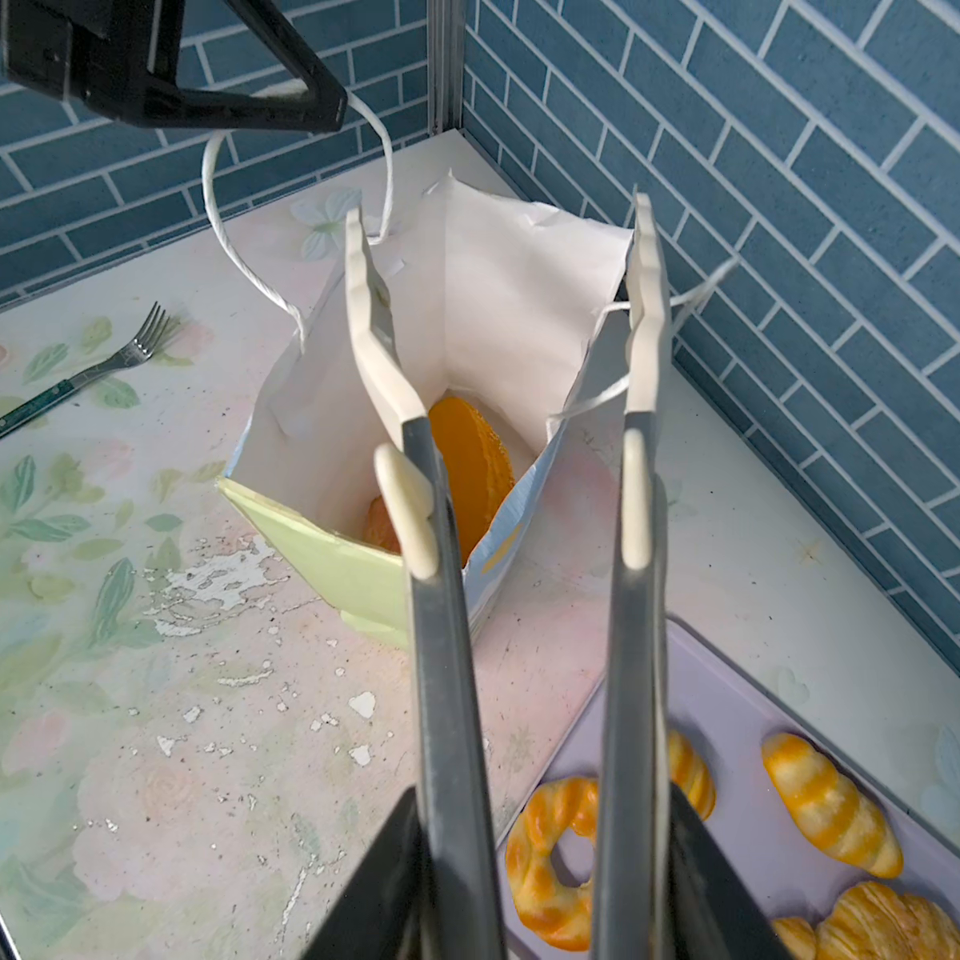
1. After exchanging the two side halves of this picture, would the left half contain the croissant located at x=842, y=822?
yes
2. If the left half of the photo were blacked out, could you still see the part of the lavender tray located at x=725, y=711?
yes
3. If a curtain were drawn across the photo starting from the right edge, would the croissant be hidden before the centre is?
yes
